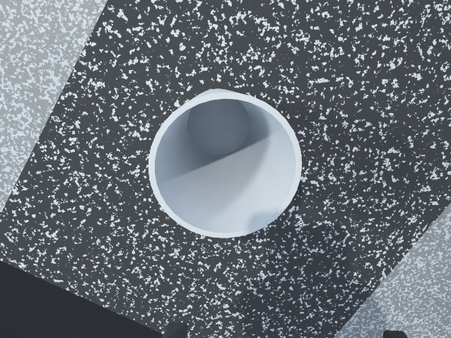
how far is the spot at pixel (136, 65) off the gripper centerline, left or right? 87 mm left
L/R offset to the cup near (225, 164) from the tips? 22 mm left
Is the spot at pixel (177, 26) left or right of the robot hand? Left
remaining end effector advance to the cup near (225, 164)? Around 164 mm
Along the gripper's forward direction, how far do the fingertips have left to the spot at pixel (177, 26)? Around 168 mm
